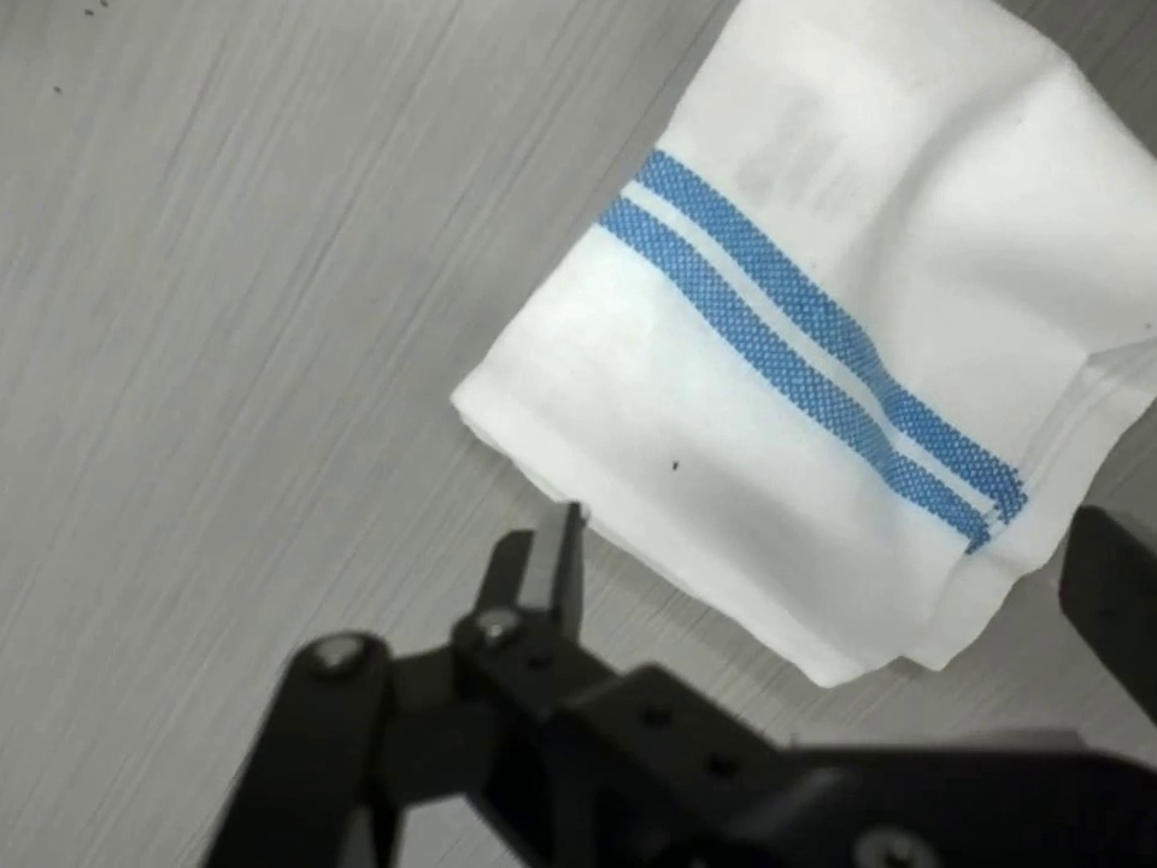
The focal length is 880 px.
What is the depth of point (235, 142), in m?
0.240
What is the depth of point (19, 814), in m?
0.354
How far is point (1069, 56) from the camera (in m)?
0.217
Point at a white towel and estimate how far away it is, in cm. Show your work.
Location: (827, 369)
Edges: (682, 588), (1074, 68)
Span in the image = sqrt((1074 - 682)^2 + (588 - 68)^2) = 651 px
Physical span ≈ 16.4 cm
Distance from the camera = focal length * physical span / span in the image = 880 * 16.4 / 651 = 22.2 cm
